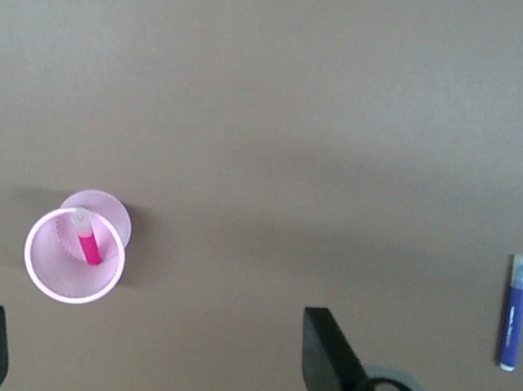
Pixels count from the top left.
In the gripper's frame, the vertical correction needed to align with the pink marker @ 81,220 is 0.9 in down.
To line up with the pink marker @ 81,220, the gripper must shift left.
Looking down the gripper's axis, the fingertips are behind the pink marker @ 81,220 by 10.7 in.
